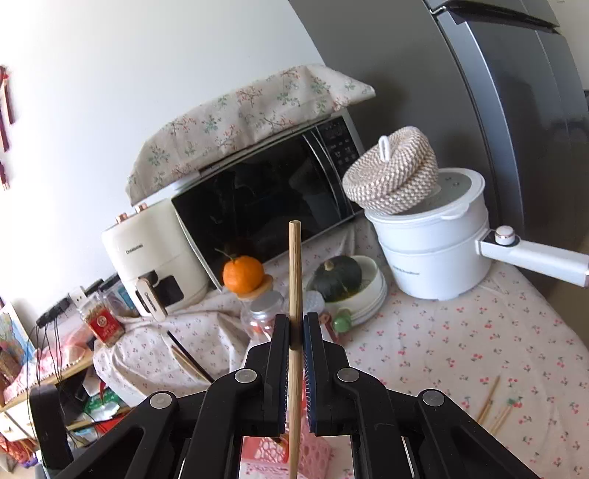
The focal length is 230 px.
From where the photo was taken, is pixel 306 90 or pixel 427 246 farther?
pixel 306 90

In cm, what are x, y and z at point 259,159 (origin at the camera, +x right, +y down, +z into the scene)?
(-8.2, -19.8, 58.8)

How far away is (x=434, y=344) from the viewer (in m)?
0.380

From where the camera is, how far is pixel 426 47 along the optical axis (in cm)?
42.2

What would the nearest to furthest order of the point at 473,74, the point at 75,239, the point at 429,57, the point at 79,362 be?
the point at 473,74 < the point at 429,57 < the point at 79,362 < the point at 75,239

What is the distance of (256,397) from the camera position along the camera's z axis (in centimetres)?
7.5

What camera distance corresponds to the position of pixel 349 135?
0.620 meters

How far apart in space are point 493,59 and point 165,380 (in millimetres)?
1109

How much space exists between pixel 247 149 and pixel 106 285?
61.9cm

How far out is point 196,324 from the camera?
65.0cm

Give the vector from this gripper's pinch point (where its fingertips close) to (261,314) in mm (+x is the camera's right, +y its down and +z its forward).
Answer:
(-56, 70, 296)

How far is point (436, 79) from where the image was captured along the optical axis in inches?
18.13

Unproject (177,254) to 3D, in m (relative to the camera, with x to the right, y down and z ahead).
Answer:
(-0.316, 0.018, 0.677)

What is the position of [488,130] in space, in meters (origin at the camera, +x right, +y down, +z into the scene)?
(0.392, -0.239, 0.415)

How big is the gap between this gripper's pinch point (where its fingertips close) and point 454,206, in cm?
34.6

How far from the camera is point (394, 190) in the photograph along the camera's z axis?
1.287ft

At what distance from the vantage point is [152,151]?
0.495m

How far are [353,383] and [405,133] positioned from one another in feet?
1.480

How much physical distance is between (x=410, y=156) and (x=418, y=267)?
7.36 inches

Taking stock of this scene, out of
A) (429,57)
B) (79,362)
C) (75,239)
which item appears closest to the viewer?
(429,57)

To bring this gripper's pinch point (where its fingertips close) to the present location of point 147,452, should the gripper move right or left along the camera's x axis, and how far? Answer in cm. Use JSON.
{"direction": "left", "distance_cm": 3.7}

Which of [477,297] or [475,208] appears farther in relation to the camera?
[477,297]

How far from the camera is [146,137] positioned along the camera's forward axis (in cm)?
78.7

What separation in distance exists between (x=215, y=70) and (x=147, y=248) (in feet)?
2.141

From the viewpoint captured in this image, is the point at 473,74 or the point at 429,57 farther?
the point at 429,57

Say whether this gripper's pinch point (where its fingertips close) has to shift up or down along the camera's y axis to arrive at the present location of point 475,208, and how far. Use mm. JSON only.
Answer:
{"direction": "up", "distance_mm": 99}

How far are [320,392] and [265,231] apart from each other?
22.83 inches
